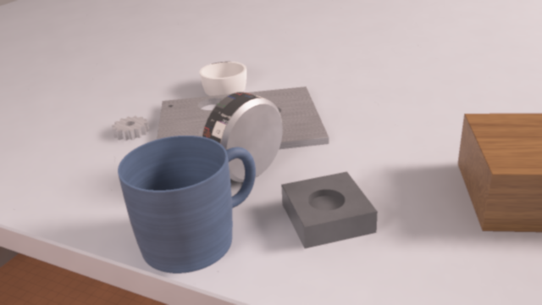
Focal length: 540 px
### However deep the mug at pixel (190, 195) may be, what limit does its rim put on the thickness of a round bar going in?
About 8 cm.

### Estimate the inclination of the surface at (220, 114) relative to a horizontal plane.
About 36 deg.

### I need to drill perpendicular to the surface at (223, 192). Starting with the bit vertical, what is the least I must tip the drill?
About 89 deg.

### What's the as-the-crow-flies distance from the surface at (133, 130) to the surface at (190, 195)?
About 27 cm.

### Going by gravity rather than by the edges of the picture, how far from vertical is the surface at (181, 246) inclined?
About 4 deg.

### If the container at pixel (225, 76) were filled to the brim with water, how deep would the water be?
About 2 cm.

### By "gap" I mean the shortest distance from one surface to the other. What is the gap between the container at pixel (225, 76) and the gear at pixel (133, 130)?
About 11 cm.

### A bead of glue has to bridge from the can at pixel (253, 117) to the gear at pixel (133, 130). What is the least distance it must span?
About 14 cm.

